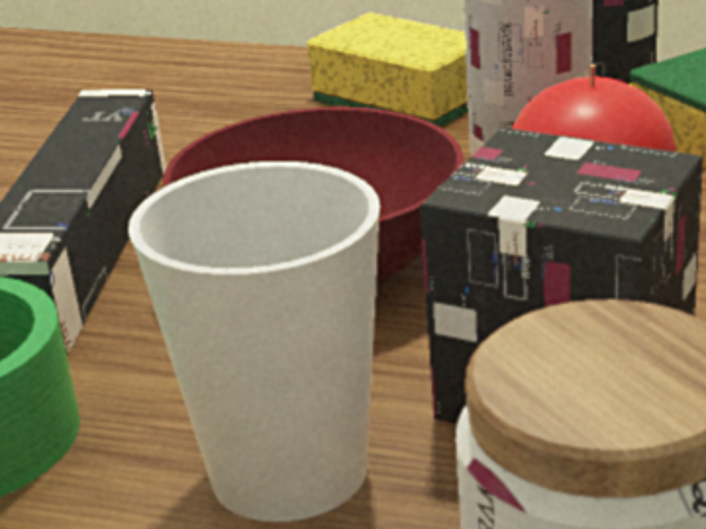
Operator: Given 23 in, is the cup at (269,328) nearer the camera than that? Write 1 for yes and 0 for no.
Robot: 1
Operator: Work out whether the sponge at (391,67) or the spot at pixel (667,332) is the more distant one.
Robot: The sponge at (391,67)
Operator: Which object has the greater depth, the spot at pixel (440,451) or the spot at pixel (661,91)?
Robot: The spot at pixel (661,91)
Operator: Depth of the spot at pixel (463,238) from the viewer? Give it in inches.
Robot: 19.6 in
Operator: Based on this photo, what's the distance between the sponge at (391,67) and the cup at (269,328)? Give it in inches.
Robot: 14.8 in
